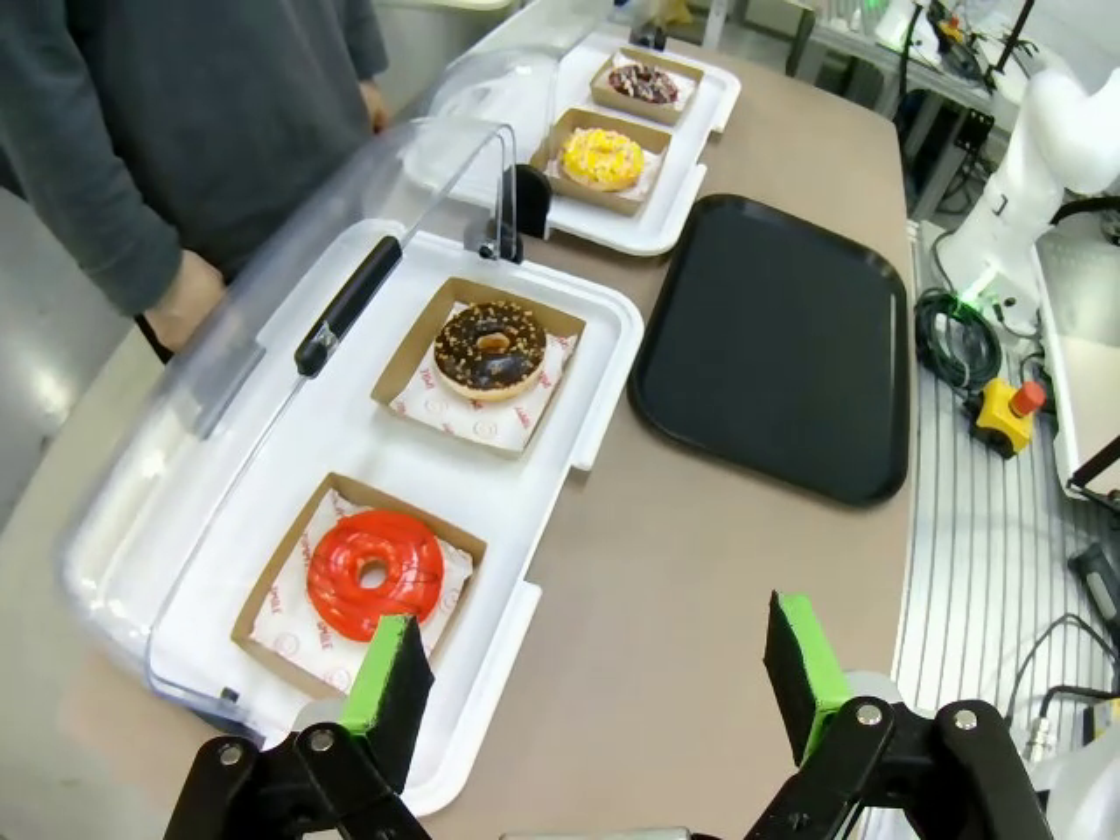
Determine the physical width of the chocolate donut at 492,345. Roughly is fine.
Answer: roughly 9 cm
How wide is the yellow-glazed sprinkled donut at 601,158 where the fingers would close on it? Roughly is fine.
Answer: 9 cm, roughly.
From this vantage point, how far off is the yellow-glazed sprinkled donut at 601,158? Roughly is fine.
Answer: I'd estimate 65 cm.
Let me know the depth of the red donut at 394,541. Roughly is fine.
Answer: Estimated at 41 cm.
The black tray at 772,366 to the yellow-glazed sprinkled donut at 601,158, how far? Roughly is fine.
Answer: They're about 30 cm apart.
